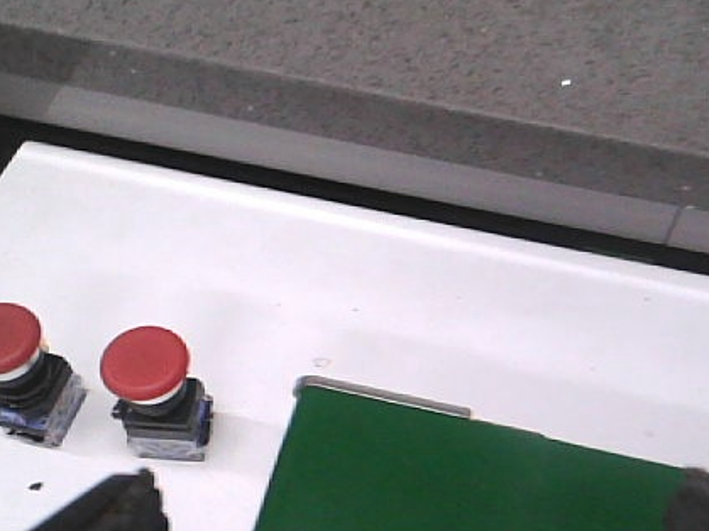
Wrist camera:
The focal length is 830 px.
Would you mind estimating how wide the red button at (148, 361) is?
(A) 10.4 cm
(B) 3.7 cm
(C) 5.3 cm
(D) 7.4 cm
(B) 3.7 cm
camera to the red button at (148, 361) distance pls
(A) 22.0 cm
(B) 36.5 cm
(B) 36.5 cm
